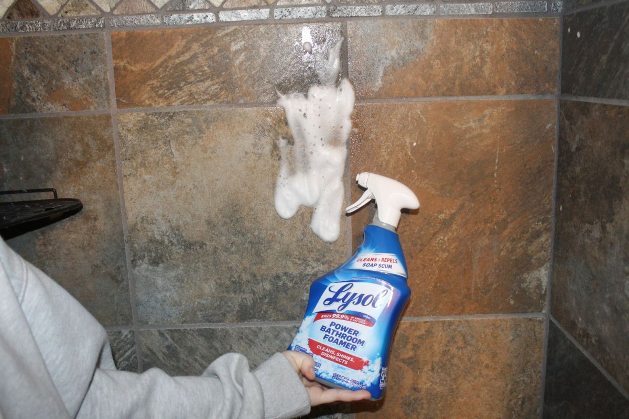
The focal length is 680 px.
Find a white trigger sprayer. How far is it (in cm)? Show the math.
Pixel: (360, 298)
Endpoints: (336, 387), (392, 179)
Span in pixels = √((392 − 336)² + (387 − 179)²) = 215 px
True span ≈ 26.0 cm
Depth = focal length × true span / span in pixels = 680 × 26.0 / 215 = 82.2 cm
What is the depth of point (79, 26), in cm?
85.4
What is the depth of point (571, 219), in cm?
83.9
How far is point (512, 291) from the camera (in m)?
0.906
